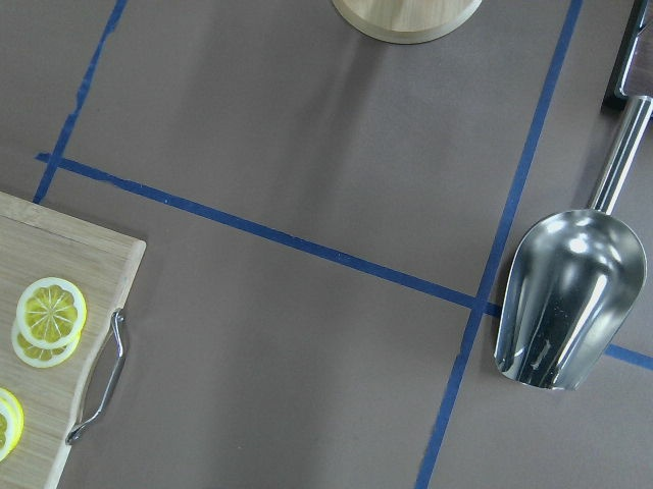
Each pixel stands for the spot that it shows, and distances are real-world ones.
The distance of pixel 584,361 from pixel 142,247 is about 37.4 centimeters.
The distance of pixel 303,214 from pixel 321,434 is about 18.7 centimeters.
The distance of pixel 530,471 from pixel 626,174 is about 26.2 centimeters.
The distance from the camera to pixel 303,214 is 41.4 centimeters.
The camera's distance to pixel 626,174 comes out to 40.4 centimeters.
The range from the camera to pixel 506,470 is 38.3 centimeters.
The depth of pixel 530,471 is 38.2 centimeters.
